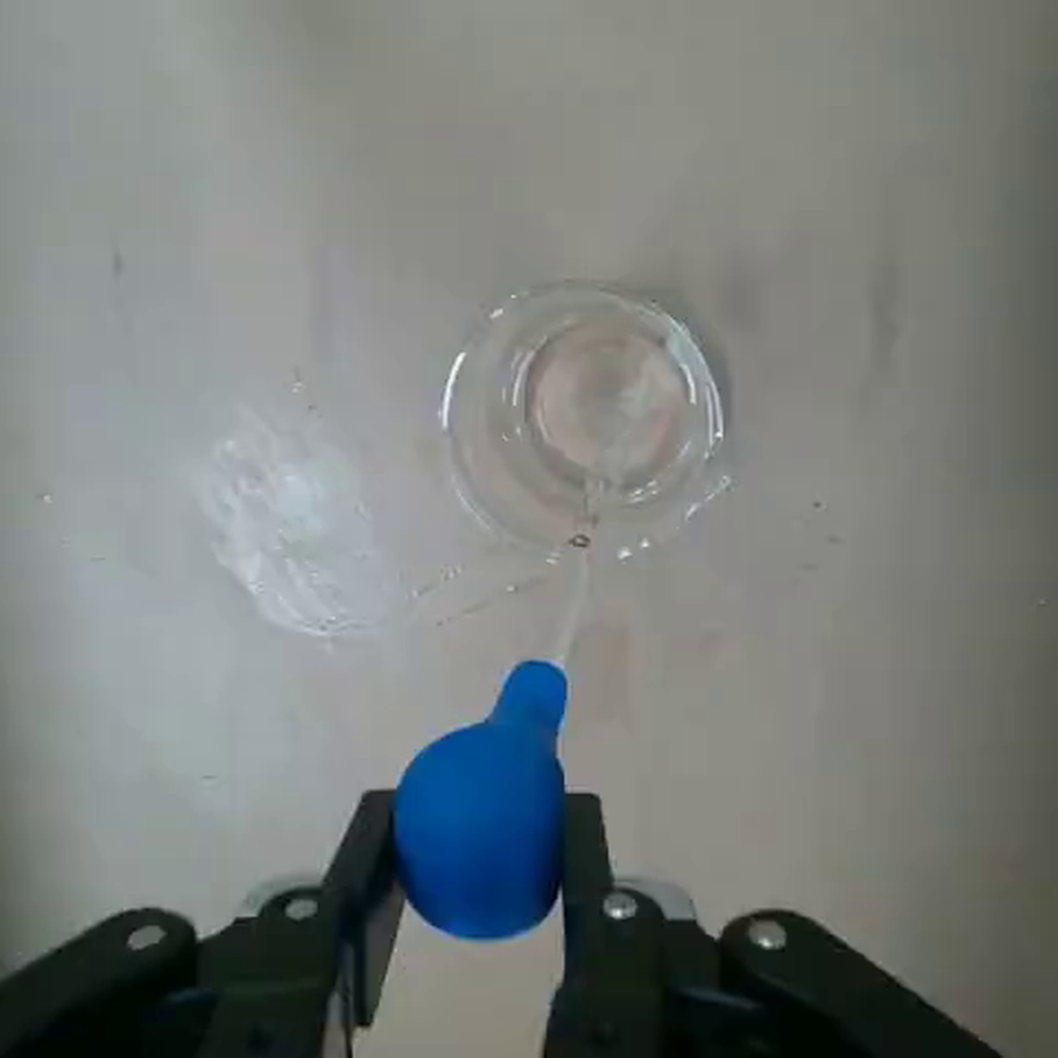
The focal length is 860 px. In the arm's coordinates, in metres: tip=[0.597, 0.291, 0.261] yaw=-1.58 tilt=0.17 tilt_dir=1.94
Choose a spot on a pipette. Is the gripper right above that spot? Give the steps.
Pipette: at (481, 834)
Spot straight below the gripper: (485, 831)
Gap right in the image ~ 0.005 m
Gap up in the image ~ 0.012 m
Image right, in the arm's axes = (cos(yaw), sin(yaw)) = (cos(-1.58), sin(-1.58)) = (-0.009, -1.000)
Image up, in the arm's axes = (-sin(yaw), cos(yaw)) = (1.000, -0.009)
Move = gap right * image right + gap up * image up = 0.005 * (-0.009, -1.000) + 0.012 * (1.000, -0.009) = (0.012, -0.005) m
Goal = tip + move = (0.597, 0.291) + (0.012, -0.005) = (0.609, 0.286) m
Length of the move = sqrt(0.012**2 + (-0.005)**2) = 0.013 m
Lined up (within 0.02 m)? 0.013 < 0.02, so yes
